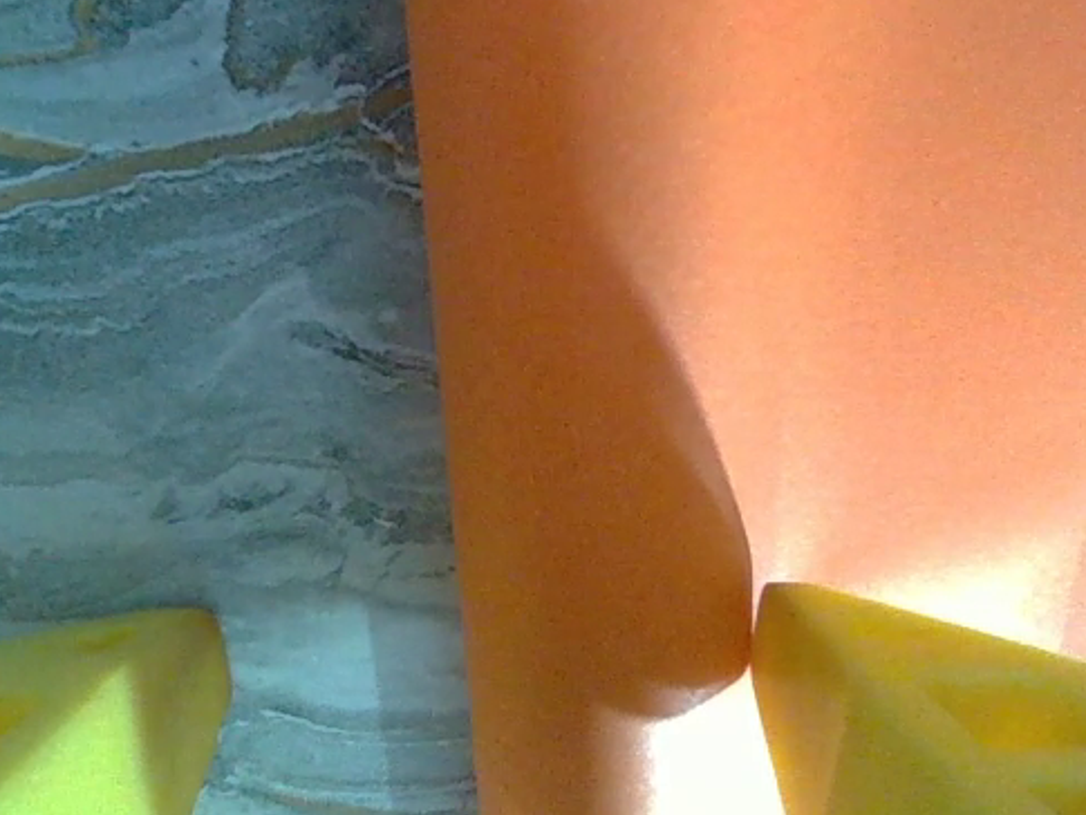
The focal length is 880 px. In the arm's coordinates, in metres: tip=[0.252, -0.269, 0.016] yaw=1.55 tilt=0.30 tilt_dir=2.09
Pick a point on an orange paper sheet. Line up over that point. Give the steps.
Orange paper sheet: at (796, 52)
Going straight down, the gripper lands at: (477, 636)
Error right in the picture: about 0.029 m
Error up in the picture: about 0.060 m
Picture right, in the arm's axes = (cos(yaw), sin(yaw)) = (cos(1.55), sin(1.55)) = (0.021, 1.000)
Picture up, in the arm's axes = (-sin(yaw), cos(yaw)) = (-1.000, 0.021)
Move = error right * picture right + error up * picture up = 0.029 * (0.021, 1.000) + 0.060 * (-1.000, 0.021) = (-0.059, 0.030) m
Goal = tip + move = (0.252, -0.269) + (-0.059, 0.030) = (0.193, -0.239) m
Length of the move = sqrt((-0.059)^2 + 0.030^2) = 0.066 m
Lined up before the move (within 0.02 m)? 0.066 >= 0.02, so no
